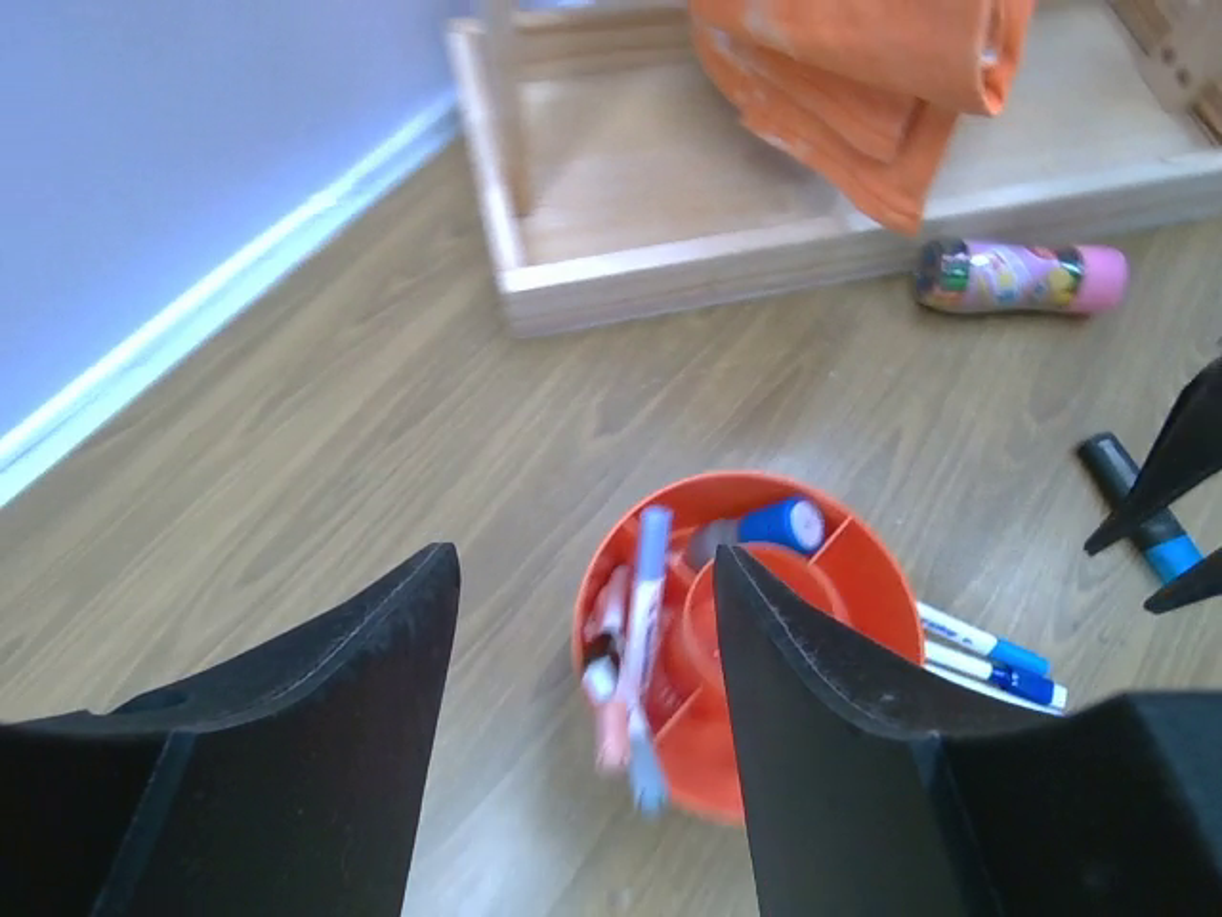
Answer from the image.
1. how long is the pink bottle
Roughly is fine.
13 cm.
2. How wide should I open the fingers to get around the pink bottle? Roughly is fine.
4 cm.
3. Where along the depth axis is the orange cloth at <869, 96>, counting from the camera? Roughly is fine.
38 cm.
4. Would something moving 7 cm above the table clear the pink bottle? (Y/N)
Y.
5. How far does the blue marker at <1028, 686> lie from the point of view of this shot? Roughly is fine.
39 cm.
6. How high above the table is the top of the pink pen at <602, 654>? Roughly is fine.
12 cm.
